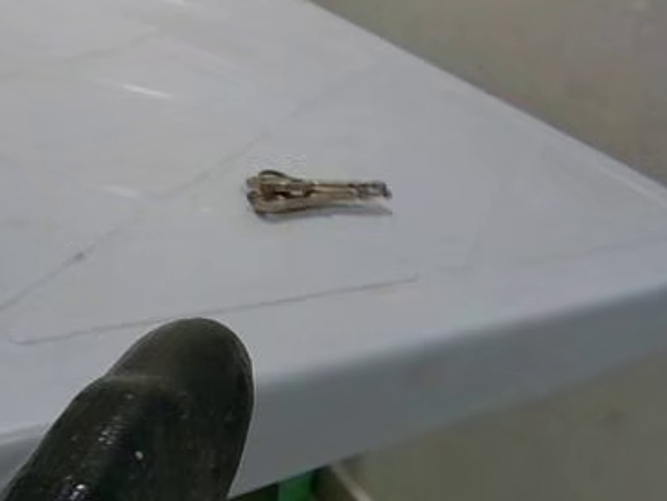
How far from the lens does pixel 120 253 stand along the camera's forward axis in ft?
0.84

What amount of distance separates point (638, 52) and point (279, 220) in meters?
0.48

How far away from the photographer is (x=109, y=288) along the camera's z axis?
0.775 feet

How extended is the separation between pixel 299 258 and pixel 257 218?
33mm

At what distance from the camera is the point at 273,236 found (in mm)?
282

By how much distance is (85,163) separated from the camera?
1.026ft

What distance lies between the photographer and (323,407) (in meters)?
0.21

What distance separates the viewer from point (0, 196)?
0.28 meters

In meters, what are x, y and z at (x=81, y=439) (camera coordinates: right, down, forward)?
(-0.023, 0.017, 0.070)

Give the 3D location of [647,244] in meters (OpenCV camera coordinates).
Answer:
(0.152, -0.003, 0.343)

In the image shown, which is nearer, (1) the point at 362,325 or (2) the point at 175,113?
(1) the point at 362,325

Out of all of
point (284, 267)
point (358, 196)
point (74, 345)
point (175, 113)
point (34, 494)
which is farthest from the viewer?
point (175, 113)

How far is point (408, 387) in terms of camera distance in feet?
0.76

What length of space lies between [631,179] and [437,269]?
20.2 centimetres

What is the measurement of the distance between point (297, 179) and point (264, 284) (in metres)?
0.07

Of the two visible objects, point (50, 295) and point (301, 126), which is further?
point (301, 126)

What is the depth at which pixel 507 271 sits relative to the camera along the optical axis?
0.29 m

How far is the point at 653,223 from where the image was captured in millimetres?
370

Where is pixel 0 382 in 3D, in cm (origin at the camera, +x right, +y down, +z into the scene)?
(-8.0, 3.2, 18.8)

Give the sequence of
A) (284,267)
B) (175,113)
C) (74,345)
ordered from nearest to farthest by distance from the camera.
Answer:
(74,345) → (284,267) → (175,113)

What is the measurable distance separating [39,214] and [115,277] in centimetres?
4.7

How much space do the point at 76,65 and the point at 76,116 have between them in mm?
76

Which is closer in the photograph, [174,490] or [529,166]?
[174,490]
